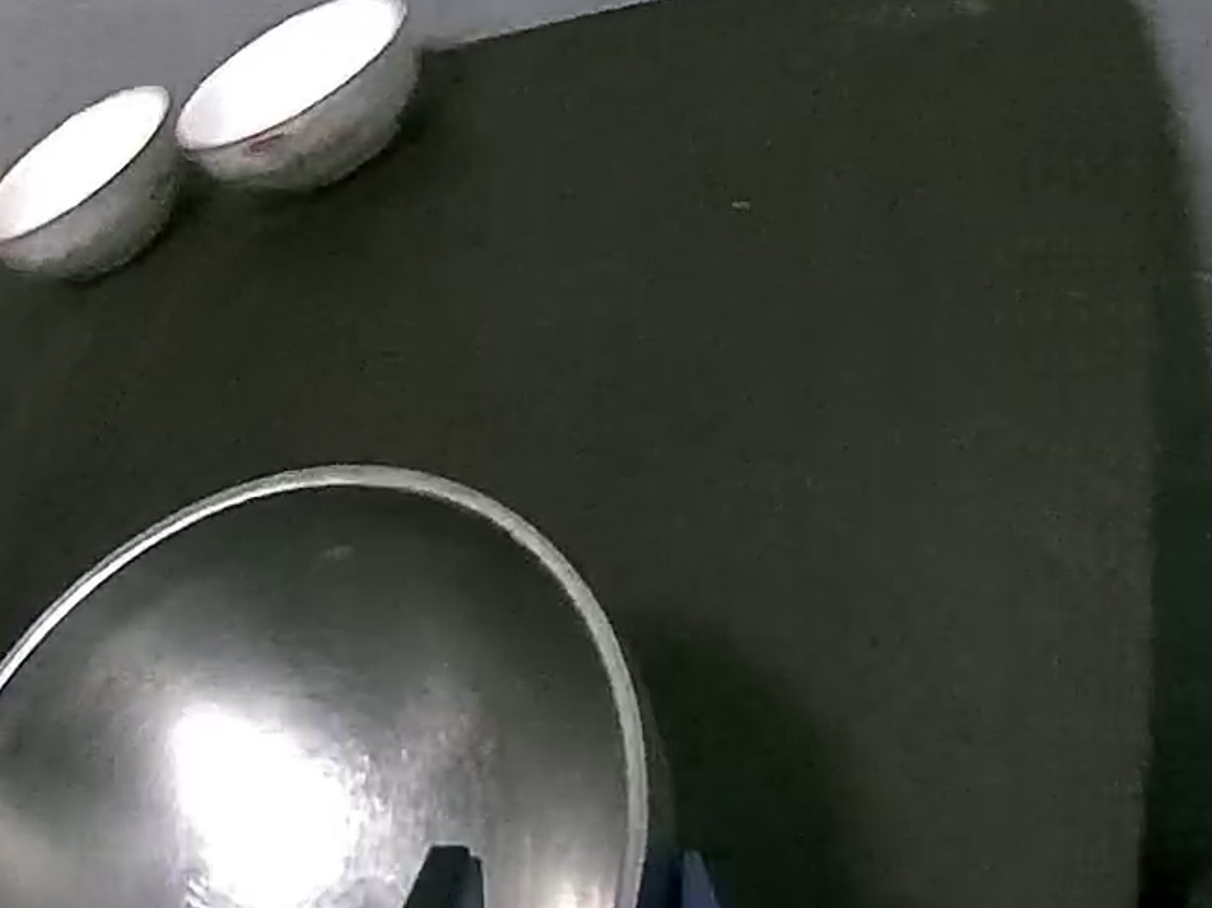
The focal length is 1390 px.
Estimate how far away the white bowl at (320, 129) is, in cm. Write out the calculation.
Real size: about 7.4 cm
Opposite edges: (200, 167), (409, 39)
Apparent size = sqrt((409 - 200)^2 + (167 - 39)^2) = 245 px
Distance from the camera = focal length * real size / apparent size = 1390 * 7.4 / 245 = 42.0 cm
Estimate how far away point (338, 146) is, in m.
0.397
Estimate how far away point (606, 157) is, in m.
0.362
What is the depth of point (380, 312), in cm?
36.2
